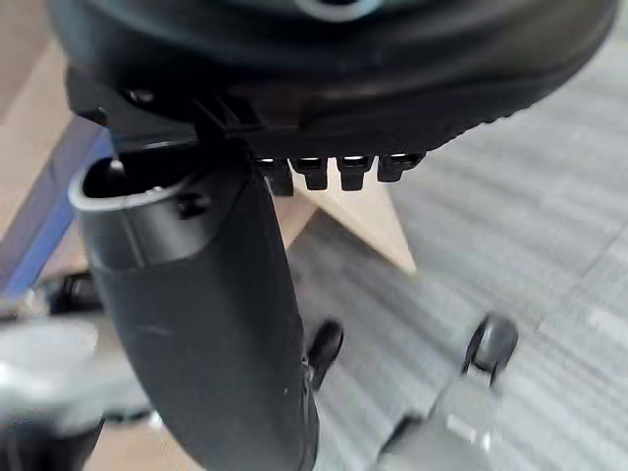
Report the depth value at pixel (99, 377).
A. 15.0 in B. 7.4 in
Answer:
B. 7.4 in
Report the depth value at pixel (192, 186).
A. 1.3 in B. 1.9 in
Answer:
B. 1.9 in
Report the depth value at pixel (431, 235).
A. 91.6 in B. 49.1 in C. 26.3 in
Answer:
C. 26.3 in
Report the depth value at pixel (410, 324).
A. 25.2 in B. 11.7 in C. 17.2 in D. 37.0 in
Answer:
A. 25.2 in
Report the depth value at pixel (392, 390).
A. 7.1 in B. 24.7 in C. 3.8 in D. 13.2 in
Answer:
B. 24.7 in
Report the depth value at pixel (508, 42).
A. 1.1 in B. 1.8 in
Answer:
B. 1.8 in
